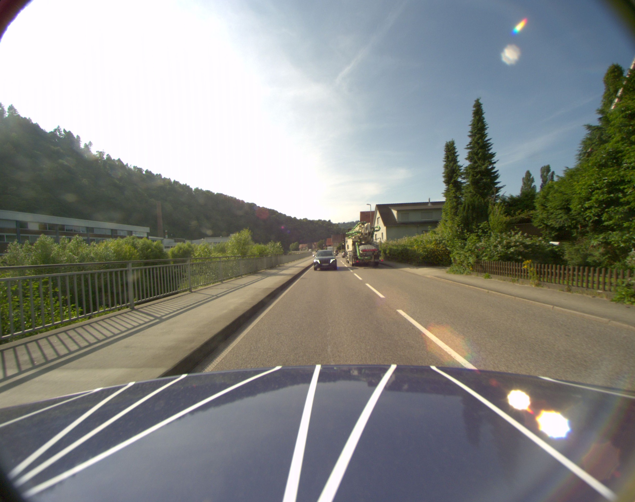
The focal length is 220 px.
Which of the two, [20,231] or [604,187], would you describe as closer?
[604,187]

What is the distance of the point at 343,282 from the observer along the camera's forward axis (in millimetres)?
11497

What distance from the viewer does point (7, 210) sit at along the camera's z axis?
3814cm

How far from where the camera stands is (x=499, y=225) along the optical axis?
18.1 metres

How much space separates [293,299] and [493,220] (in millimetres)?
18518

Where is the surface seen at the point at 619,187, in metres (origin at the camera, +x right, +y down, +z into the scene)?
(10.11, -2.20, 7.50)

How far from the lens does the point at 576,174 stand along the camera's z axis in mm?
10282

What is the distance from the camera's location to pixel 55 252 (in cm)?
2485

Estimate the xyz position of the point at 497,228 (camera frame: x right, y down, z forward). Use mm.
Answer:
(14239, -1974, 17784)

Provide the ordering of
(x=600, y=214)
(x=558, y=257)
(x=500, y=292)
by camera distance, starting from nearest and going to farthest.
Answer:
1. (x=500, y=292)
2. (x=600, y=214)
3. (x=558, y=257)

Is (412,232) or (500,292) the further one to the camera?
(412,232)

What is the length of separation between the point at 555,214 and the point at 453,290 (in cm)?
677

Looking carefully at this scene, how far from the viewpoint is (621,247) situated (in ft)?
28.2

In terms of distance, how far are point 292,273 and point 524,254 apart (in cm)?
1203

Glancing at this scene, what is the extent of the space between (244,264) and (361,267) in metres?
10.7

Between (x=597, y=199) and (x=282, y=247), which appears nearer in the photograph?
(x=597, y=199)

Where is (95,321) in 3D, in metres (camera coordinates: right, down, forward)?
(-4.68, 1.43, 4.68)

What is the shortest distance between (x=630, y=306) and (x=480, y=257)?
5676mm

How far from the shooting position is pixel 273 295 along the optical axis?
781cm

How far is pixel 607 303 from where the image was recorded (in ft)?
17.5

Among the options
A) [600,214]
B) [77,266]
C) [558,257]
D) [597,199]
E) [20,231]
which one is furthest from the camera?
[20,231]

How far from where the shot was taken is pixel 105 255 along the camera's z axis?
29.5m

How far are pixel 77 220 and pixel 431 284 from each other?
2782 inches
